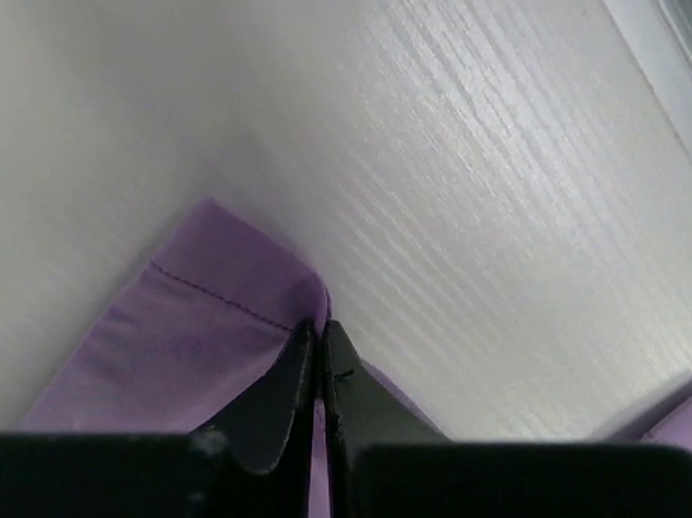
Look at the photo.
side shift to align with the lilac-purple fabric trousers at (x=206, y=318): 2.7 centimetres to the left
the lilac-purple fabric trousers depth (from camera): 14.6 centimetres
